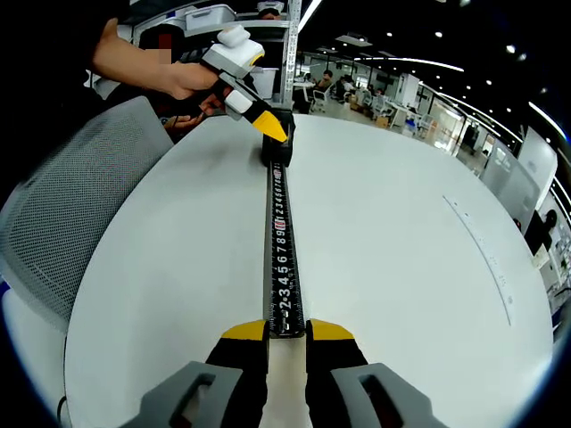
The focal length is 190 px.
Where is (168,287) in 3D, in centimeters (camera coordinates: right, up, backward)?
(-10.5, -5.3, -13.5)

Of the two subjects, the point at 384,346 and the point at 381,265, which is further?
the point at 381,265

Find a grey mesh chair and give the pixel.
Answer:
[71,206]

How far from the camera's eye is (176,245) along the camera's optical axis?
166 mm

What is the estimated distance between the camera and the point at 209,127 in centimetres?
44.9

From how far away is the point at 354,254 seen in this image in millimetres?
174

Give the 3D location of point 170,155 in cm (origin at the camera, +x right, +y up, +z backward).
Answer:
(-24.4, 14.8, -31.7)

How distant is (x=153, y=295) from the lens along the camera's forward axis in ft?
0.417

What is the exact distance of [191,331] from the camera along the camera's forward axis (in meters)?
0.114

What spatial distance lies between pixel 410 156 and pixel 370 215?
0.327 meters

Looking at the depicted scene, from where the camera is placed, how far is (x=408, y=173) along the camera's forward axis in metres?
0.311

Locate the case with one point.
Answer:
[279,143]

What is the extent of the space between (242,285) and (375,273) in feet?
0.394

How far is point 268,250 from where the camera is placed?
0.540 feet

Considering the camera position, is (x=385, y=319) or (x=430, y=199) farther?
(x=430, y=199)

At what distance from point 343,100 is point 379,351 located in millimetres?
5837

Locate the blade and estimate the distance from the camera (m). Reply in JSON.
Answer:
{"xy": [283, 259], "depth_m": 0.155}

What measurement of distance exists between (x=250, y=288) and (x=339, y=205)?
5.58 inches

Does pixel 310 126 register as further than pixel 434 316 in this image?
Yes

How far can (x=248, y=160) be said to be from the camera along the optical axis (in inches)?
11.73
